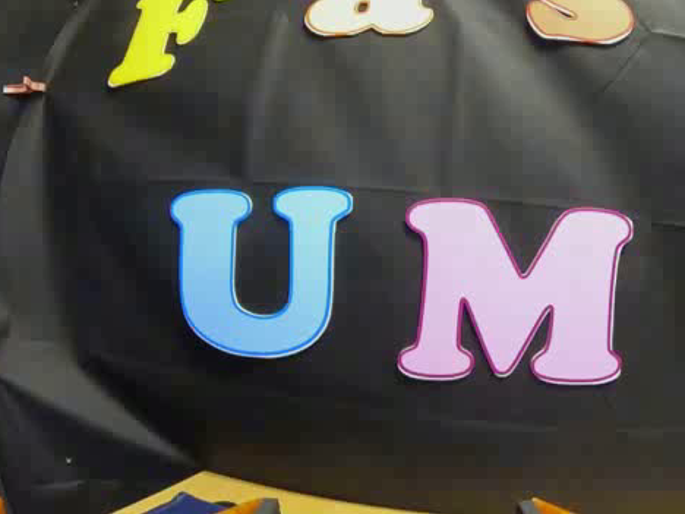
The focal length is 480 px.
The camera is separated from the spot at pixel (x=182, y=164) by 0.80m.
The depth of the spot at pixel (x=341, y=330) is 0.71m.
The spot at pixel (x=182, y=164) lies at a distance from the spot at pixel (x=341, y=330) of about 0.44m.
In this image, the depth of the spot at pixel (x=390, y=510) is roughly 0.74m.
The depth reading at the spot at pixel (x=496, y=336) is 0.65m.
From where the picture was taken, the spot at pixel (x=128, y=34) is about 0.86m away.
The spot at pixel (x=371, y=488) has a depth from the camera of 0.74m.
